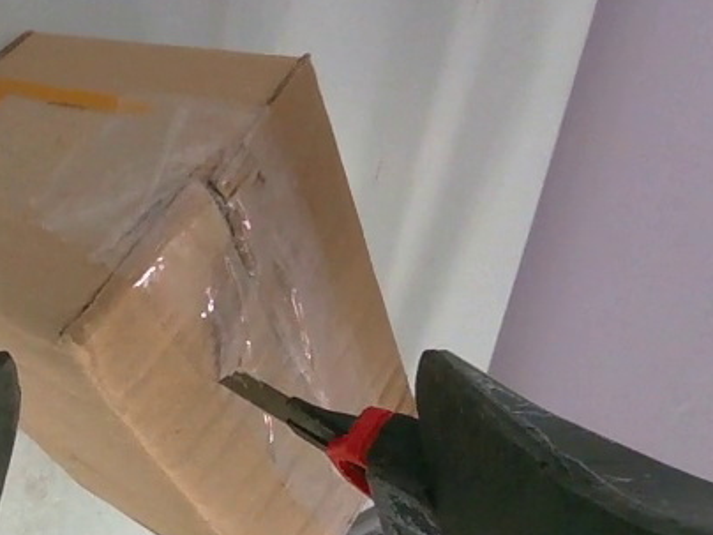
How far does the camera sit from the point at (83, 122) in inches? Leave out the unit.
7.8
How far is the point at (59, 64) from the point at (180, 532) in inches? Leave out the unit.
6.0
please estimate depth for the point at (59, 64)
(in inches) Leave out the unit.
8.9
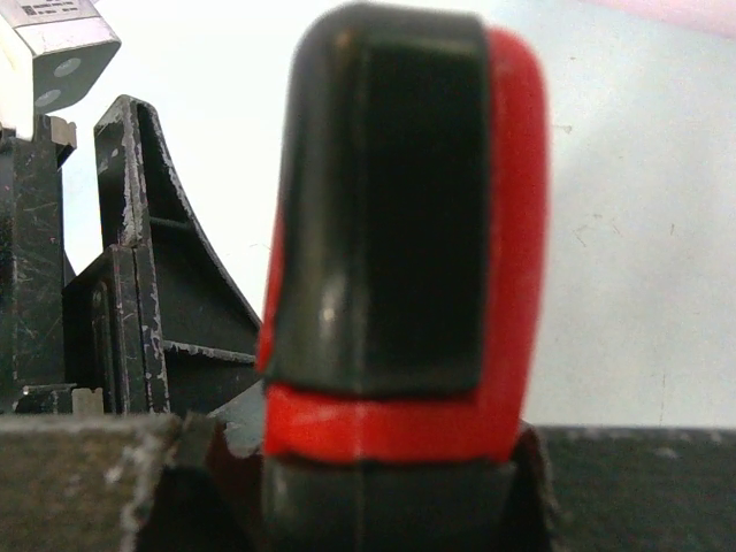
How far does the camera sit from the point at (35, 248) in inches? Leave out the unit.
4.8
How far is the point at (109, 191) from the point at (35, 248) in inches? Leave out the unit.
1.1
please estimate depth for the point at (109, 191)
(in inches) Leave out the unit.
5.6
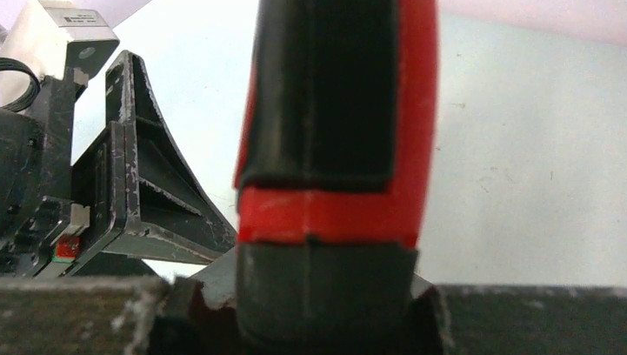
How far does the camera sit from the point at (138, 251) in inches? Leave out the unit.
6.0
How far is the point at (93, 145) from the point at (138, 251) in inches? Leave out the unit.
2.0
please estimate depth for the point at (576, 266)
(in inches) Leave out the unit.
11.8
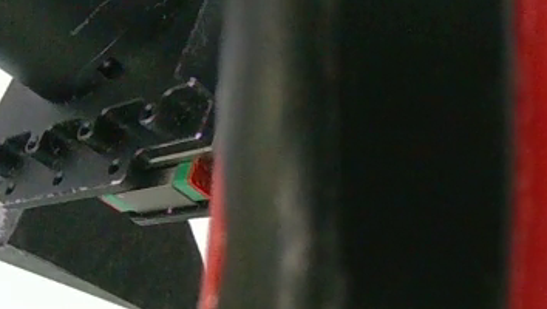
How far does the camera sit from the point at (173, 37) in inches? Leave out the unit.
5.7
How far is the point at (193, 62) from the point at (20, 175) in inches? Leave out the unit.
2.3
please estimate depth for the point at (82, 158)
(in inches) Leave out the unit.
6.0
